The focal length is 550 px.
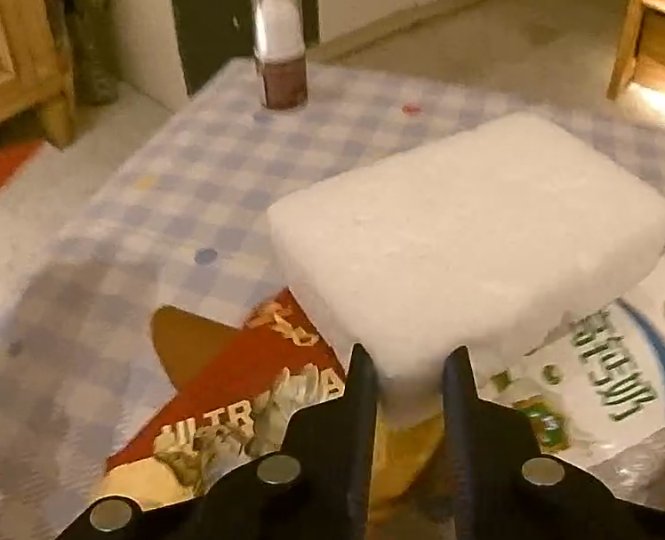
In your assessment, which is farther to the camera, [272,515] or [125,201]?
[125,201]

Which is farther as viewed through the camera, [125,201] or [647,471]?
[125,201]

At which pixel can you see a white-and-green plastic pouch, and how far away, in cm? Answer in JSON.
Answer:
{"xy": [625, 365], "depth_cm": 17.0}

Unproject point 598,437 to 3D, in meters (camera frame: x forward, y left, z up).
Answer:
(0.158, -0.085, -0.056)

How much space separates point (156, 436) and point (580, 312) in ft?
0.442

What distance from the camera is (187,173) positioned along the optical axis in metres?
0.315

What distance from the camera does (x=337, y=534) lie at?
0.231 ft

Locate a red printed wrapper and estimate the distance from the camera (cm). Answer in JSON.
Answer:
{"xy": [234, 408], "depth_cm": 16.9}

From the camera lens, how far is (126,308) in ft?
0.802

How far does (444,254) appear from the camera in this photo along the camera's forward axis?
0.133m

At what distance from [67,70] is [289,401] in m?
1.206

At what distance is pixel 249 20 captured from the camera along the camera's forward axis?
109.3 centimetres

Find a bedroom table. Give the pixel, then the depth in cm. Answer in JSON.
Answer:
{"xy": [188, 194], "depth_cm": 30.0}

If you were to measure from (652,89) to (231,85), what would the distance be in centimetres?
125.6

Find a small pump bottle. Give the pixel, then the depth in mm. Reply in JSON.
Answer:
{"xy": [277, 44], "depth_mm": 321}

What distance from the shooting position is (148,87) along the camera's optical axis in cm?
121.5

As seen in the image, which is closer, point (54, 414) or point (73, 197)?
point (54, 414)

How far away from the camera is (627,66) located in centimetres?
113.1

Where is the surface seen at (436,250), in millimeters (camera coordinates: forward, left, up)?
(134, -26, 5)

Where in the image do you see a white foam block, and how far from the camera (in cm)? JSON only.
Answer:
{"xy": [472, 230], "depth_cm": 13.8}

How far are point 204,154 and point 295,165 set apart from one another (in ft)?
0.196

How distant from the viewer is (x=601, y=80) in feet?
4.131
